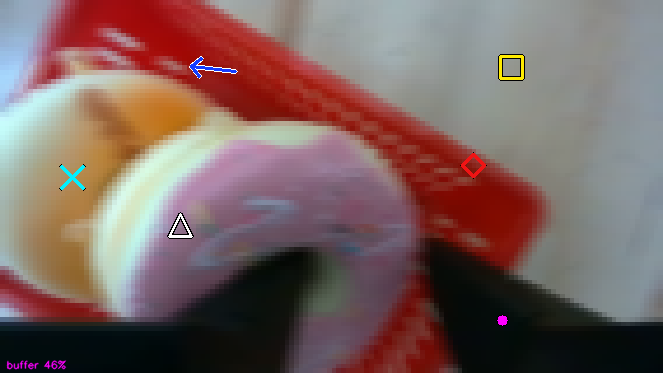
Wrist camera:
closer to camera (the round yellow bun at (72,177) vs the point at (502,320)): The point at (502,320).
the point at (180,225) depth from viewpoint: 70mm.
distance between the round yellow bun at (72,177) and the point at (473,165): 114mm.
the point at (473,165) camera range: 97mm.
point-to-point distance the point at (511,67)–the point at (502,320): 119mm.
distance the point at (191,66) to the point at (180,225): 100mm.
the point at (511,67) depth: 144mm.
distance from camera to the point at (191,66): 144mm.
